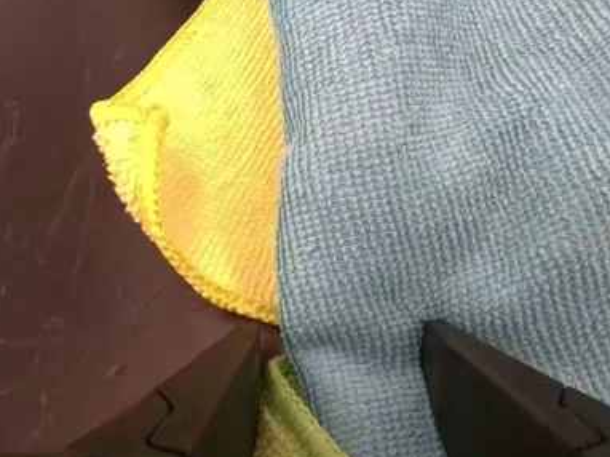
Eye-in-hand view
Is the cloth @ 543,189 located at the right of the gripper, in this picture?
yes
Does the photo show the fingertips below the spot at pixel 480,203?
yes
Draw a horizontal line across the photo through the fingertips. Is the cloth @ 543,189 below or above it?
above
